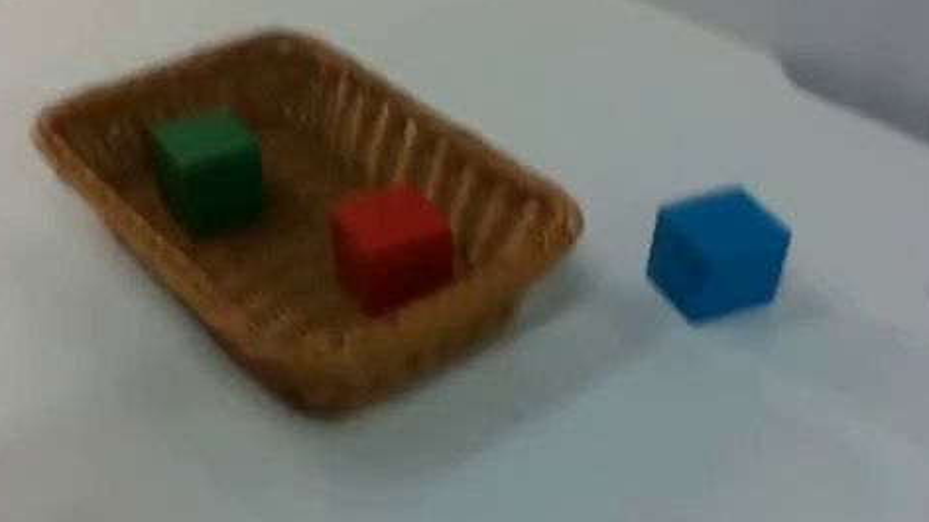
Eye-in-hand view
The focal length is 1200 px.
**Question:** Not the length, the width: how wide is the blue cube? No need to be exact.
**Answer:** approx. 3 in

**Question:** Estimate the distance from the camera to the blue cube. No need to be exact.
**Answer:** approx. 24 in

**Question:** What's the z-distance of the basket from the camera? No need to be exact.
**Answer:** approx. 22 in

